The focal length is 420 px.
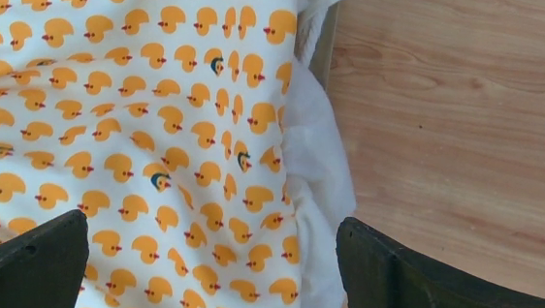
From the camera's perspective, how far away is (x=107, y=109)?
0.236 metres

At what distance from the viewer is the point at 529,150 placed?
36.4cm

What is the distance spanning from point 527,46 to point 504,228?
15.0cm

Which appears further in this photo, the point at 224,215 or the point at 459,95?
the point at 459,95

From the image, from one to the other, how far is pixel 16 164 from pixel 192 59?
11.4 centimetres

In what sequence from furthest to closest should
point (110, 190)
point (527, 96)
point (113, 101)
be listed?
point (527, 96)
point (113, 101)
point (110, 190)

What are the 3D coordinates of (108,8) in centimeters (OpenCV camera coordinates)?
(-9.0, -8.0, 22.1)

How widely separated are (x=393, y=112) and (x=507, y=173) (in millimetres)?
105

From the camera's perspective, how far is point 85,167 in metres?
0.210

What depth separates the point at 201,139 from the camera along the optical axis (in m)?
0.245

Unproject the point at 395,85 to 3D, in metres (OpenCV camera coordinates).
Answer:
(0.103, -0.058, 0.370)

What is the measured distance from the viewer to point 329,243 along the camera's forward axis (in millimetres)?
237

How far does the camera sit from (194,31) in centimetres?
24.3

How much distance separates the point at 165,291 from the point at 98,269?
40 millimetres

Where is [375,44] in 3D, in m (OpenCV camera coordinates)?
(0.087, -0.094, 0.371)

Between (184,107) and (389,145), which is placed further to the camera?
(389,145)

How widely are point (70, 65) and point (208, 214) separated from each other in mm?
123

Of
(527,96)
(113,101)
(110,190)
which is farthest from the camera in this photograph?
(527,96)

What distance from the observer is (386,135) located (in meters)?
0.370

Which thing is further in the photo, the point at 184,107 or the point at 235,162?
the point at 184,107

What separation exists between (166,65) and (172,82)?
0.011 m

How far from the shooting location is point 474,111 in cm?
36.6

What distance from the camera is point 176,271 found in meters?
0.223
